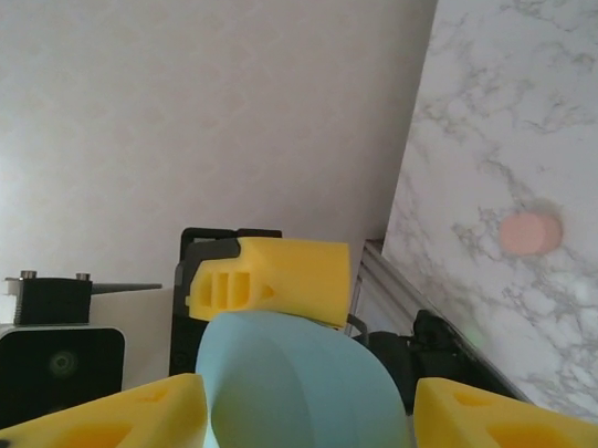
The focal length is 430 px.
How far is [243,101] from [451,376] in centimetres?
46.7

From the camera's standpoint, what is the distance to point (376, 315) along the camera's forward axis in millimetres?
745

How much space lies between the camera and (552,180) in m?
0.409

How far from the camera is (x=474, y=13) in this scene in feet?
1.730

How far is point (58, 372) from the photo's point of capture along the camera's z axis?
14.0 centimetres

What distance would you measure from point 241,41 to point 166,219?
0.287 metres

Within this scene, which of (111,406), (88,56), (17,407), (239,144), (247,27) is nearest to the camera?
(111,406)

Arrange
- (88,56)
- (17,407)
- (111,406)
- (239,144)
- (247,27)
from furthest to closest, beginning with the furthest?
(239,144), (247,27), (88,56), (17,407), (111,406)

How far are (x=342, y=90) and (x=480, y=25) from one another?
224mm

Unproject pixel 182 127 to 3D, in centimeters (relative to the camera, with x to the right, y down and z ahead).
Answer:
(-16.9, -14.0, 63.3)

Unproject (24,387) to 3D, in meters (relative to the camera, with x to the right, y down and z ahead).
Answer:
(-0.084, 0.050, 0.134)

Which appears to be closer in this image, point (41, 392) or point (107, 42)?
point (41, 392)

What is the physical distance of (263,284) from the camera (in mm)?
121

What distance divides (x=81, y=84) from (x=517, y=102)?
541mm

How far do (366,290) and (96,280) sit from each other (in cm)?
45.3

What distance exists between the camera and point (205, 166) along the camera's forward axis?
66.1 centimetres

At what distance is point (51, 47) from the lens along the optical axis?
55.4 centimetres

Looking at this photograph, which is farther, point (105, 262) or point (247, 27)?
point (105, 262)

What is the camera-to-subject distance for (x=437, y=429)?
78mm

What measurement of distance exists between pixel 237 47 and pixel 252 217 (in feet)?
0.854

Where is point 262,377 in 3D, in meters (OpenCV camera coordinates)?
(-0.007, 0.031, 0.087)

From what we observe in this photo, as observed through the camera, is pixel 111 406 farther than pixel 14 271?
No

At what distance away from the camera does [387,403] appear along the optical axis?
3.39 inches
